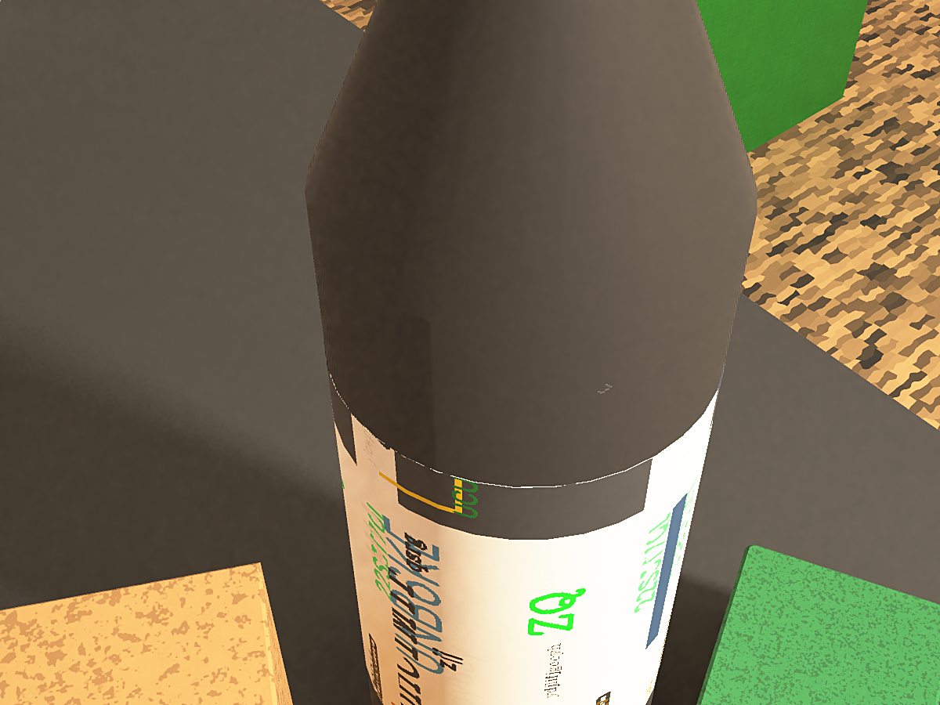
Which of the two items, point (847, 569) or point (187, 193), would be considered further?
point (187, 193)

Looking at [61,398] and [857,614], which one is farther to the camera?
[61,398]

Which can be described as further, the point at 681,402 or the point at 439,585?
the point at 439,585

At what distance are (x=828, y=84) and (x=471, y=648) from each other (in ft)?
5.443

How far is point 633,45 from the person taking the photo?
0.164 meters

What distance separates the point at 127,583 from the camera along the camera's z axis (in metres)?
0.366

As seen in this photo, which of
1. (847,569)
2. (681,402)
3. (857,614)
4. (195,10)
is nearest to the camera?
(681,402)

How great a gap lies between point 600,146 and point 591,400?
42 mm

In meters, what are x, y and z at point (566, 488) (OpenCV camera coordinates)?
(0.016, 0.023, 0.203)

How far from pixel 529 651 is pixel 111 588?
0.568 ft

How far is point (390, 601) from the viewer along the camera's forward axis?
24.8 cm

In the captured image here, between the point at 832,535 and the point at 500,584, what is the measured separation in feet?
0.615

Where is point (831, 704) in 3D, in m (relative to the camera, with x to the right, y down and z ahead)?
(0.090, 0.088, 0.300)

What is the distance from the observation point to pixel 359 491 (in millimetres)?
231

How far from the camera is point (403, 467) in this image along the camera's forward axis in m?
0.210

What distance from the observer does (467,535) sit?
215 millimetres

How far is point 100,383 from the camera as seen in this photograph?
1.388 feet

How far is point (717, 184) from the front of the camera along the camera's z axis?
18.2cm

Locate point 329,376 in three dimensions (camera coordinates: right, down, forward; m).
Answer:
(-0.026, 0.004, 0.222)

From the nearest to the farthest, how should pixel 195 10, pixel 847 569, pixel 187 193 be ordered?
pixel 847 569 < pixel 187 193 < pixel 195 10

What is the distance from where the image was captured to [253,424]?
0.409 meters

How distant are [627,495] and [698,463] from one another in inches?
0.95

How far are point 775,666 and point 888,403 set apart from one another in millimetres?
141
